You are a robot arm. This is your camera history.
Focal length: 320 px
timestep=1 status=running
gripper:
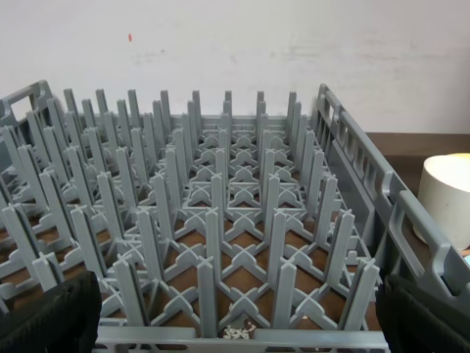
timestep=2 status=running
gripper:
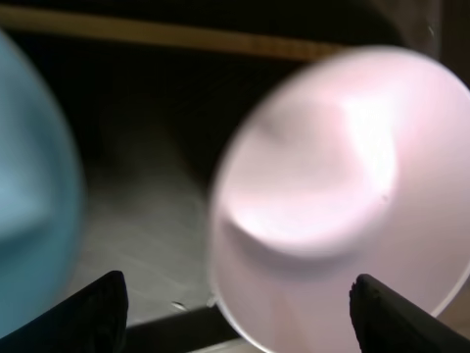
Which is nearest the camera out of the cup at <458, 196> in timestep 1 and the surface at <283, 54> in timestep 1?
Of the cup at <458, 196> in timestep 1 and the surface at <283, 54> in timestep 1, the shallower in depth is the cup at <458, 196> in timestep 1.

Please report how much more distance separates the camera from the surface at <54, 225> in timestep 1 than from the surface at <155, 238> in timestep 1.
Compared with the surface at <155, 238> in timestep 1, the surface at <54, 225> in timestep 1 is farther from the lens by 9.4 centimeters.

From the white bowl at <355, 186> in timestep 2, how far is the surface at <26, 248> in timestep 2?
The distance from the white bowl at <355, 186> in timestep 2 to the surface at <26, 248> in timestep 2 is 15.4 centimeters.

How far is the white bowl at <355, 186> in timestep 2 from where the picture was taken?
Seen from the camera, the white bowl at <355, 186> in timestep 2 lies at a depth of 16.2 centimeters.

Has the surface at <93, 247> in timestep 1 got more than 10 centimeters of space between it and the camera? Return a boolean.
True

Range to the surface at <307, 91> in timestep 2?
The z-distance from the camera to the surface at <307, 91> in timestep 2 is 14.4 centimeters.

